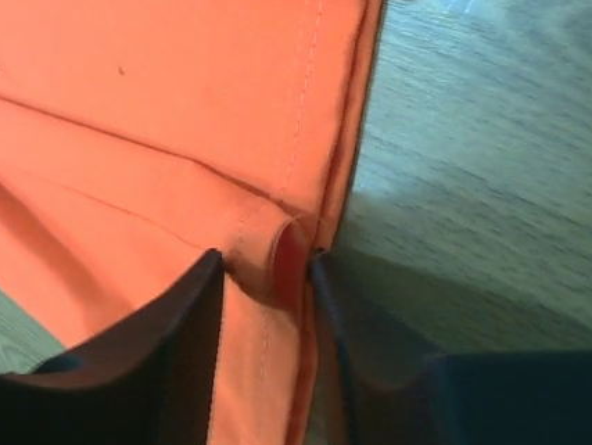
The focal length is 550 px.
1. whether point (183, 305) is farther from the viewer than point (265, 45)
No
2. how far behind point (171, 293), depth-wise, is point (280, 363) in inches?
1.8
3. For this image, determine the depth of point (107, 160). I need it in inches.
7.3
